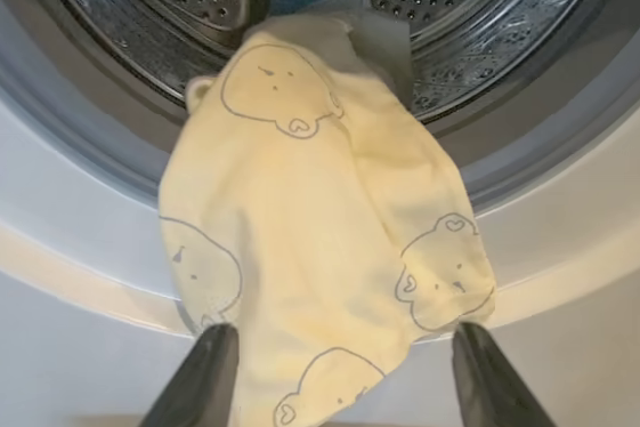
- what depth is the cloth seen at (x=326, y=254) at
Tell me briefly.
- Around 28.6 cm.
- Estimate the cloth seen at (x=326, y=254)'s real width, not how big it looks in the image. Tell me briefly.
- It measures about 15.8 cm.
